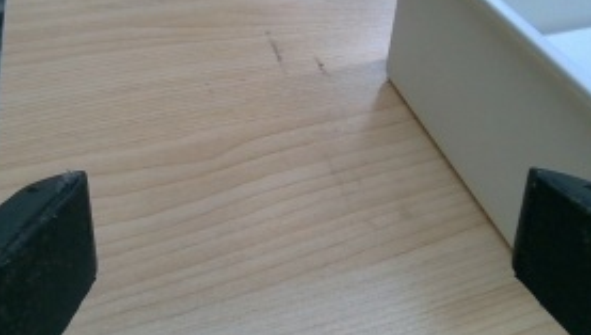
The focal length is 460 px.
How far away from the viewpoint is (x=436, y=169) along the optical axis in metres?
0.222

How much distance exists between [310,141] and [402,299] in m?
0.084

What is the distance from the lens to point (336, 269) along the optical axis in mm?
186

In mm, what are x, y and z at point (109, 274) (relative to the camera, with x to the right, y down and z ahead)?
(-72, 41, 174)

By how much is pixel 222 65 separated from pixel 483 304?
17.2 centimetres

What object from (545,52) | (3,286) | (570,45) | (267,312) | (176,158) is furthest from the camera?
(570,45)

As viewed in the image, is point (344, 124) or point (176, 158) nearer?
point (176, 158)

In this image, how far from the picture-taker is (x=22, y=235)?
6.6cm

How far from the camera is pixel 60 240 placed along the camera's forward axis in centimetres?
7.6

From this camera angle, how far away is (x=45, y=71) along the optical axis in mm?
238

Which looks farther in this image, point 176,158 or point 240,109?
point 240,109

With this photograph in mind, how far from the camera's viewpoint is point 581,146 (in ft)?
0.475

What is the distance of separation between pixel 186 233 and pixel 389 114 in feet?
0.393

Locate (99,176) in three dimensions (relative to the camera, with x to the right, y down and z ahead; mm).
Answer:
(-88, 4, 200)

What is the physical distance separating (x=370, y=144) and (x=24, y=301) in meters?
0.182

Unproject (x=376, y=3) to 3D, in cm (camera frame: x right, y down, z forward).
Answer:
(5.2, -10.7, 30.5)

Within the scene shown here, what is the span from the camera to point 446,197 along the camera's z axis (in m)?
0.213

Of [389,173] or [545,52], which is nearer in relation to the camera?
[545,52]

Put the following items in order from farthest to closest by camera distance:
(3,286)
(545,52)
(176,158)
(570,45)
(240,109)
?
(570,45) > (240,109) > (176,158) > (545,52) > (3,286)

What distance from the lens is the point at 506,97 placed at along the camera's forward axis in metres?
0.169

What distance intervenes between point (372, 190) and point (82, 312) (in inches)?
5.08

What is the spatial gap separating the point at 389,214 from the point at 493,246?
0.143 ft

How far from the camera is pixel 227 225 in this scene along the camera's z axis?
193 mm
